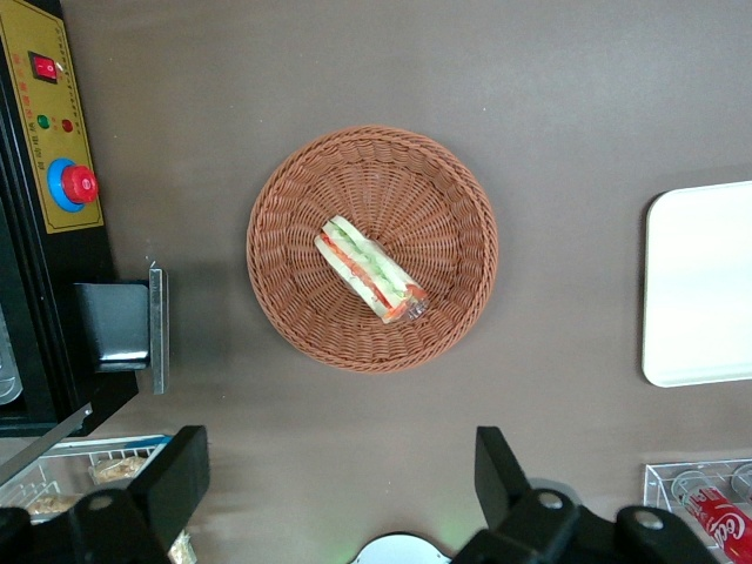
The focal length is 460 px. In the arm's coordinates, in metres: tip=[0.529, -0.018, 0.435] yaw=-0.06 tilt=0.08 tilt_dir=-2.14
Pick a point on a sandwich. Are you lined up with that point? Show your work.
Sandwich: pixel (370, 270)
Going straight down, the gripper lands at: (378, 261)
Error right in the image: about -0.009 m
Error up in the image: about -0.010 m
Image right, in the arm's axes = (cos(yaw), sin(yaw)) = (cos(-0.06), sin(-0.06)) = (0.998, -0.060)
Image up, in the arm's axes = (-sin(yaw), cos(yaw)) = (0.060, 0.998)
Move = error right * image right + error up * image up = -0.009 * (0.998, -0.060) + (-0.010) * (0.060, 0.998) = (-0.010, -0.009) m
Goal = tip + move = (0.529, -0.018) + (-0.010, -0.009) = (0.519, -0.027) m
Distance to move = sqrt((-0.010)^2 + (-0.009)^2) = 0.013 m
Lined up (within 0.02 m)? 0.013 < 0.02, so yes
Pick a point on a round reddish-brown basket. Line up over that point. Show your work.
Round reddish-brown basket: pixel (445, 200)
Going straight down, the gripper lands at: (378, 261)
Error right in the image: about 0.078 m
Error up in the image: about 0.062 m
Image right, in the arm's axes = (cos(yaw), sin(yaw)) = (cos(-0.06), sin(-0.06)) = (0.998, -0.060)
Image up, in the arm's axes = (-sin(yaw), cos(yaw)) = (0.060, 0.998)
Move = error right * image right + error up * image up = 0.078 * (0.998, -0.060) + 0.062 * (0.060, 0.998) = (0.082, 0.057) m
Goal = tip + move = (0.529, -0.018) + (0.082, 0.057) = (0.611, 0.039) m
Distance to move = sqrt(0.082^2 + 0.057^2) = 0.100 m
Lined up to begin with (within 0.02 m)? 0.100 >= 0.02, so no
